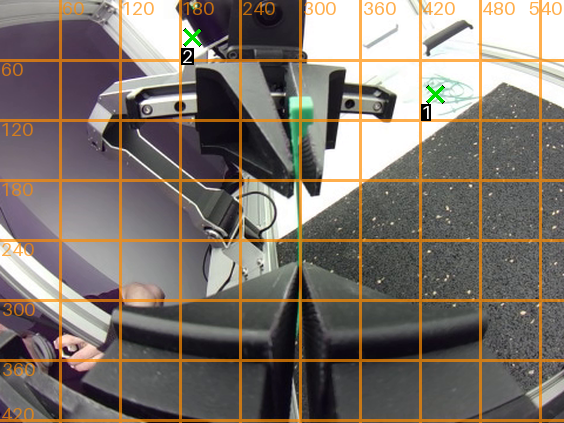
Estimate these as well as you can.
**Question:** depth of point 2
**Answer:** 23.9 inches.

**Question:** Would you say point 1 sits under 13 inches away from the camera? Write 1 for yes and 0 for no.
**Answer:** 0

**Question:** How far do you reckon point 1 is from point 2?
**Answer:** 26.0 inches.

